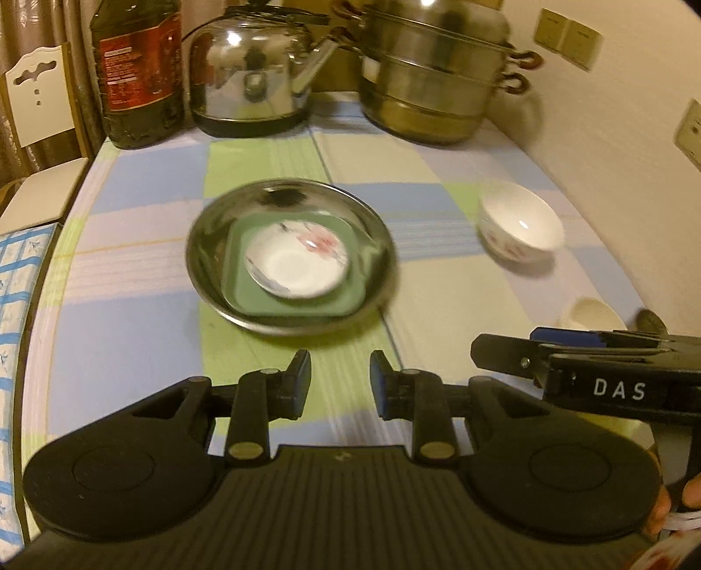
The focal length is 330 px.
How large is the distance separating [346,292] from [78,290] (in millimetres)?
308

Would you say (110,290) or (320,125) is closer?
(110,290)

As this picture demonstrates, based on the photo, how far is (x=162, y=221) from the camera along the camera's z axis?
36.5 centimetres

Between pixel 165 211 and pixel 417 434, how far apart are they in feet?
1.355

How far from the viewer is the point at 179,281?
0.316 metres

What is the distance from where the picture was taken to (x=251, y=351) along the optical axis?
0.283 metres

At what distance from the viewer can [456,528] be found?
0.039 metres

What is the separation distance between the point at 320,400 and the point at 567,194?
0.613 metres

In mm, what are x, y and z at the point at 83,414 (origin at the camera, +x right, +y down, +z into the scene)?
(-237, 125, 211)

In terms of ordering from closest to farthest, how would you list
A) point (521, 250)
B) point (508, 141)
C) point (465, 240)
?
point (521, 250), point (465, 240), point (508, 141)

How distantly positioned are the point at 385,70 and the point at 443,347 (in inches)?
17.56

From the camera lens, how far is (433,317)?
1.073 ft

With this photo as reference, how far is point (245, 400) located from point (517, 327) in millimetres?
335

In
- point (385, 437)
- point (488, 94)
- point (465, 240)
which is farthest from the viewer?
point (488, 94)

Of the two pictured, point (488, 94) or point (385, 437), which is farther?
point (488, 94)

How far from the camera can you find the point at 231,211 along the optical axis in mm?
355

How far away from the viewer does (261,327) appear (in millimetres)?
266

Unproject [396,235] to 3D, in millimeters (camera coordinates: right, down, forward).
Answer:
(66, -52, 395)

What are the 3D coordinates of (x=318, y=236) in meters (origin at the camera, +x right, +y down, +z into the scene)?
(-0.026, -0.045, 0.361)

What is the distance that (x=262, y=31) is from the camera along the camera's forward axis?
397 mm

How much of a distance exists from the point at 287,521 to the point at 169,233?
383mm

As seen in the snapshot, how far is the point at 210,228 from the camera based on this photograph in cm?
33.2

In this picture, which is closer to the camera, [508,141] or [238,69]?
[238,69]
